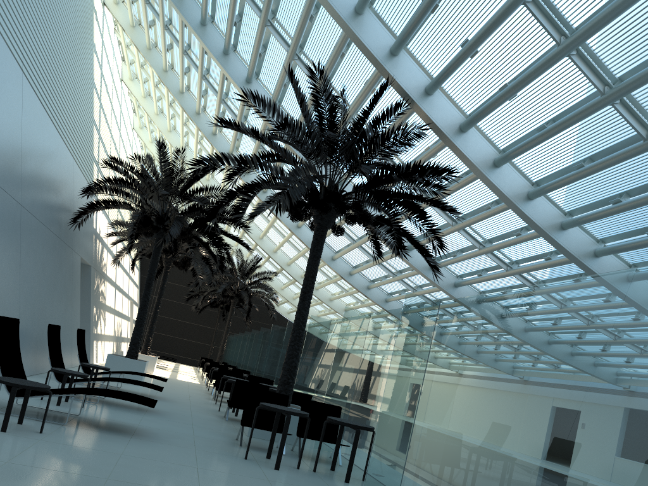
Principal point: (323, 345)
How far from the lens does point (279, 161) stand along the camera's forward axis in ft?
35.4

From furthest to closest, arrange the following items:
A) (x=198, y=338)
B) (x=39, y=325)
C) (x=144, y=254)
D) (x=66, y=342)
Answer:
(x=198, y=338) > (x=144, y=254) > (x=66, y=342) > (x=39, y=325)

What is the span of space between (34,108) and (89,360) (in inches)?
358

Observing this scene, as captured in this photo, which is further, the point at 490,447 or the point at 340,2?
the point at 340,2

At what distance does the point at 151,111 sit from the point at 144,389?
59.8 ft

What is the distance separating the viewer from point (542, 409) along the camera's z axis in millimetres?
4885

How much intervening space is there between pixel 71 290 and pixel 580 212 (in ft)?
42.1

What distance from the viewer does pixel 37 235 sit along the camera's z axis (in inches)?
459

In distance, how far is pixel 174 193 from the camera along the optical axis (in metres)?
14.2

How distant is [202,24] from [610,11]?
1192cm

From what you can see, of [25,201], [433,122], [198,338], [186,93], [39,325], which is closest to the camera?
[433,122]

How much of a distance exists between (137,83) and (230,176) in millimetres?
19133

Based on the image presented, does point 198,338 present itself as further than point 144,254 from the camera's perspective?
Yes

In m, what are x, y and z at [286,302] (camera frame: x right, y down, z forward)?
(-2.53, -2.92, 37.08)

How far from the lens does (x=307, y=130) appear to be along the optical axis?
360 inches

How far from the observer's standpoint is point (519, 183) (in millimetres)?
10947

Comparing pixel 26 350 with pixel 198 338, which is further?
pixel 198 338

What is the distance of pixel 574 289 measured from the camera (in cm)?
485

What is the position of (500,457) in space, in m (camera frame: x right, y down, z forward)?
(1.70, 1.08, 5.31)

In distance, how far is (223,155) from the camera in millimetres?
10002

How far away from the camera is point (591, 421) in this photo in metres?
4.30

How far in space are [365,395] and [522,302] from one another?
4.27m

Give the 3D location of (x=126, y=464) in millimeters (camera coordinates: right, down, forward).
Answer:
(-1997, 1197, 5572)
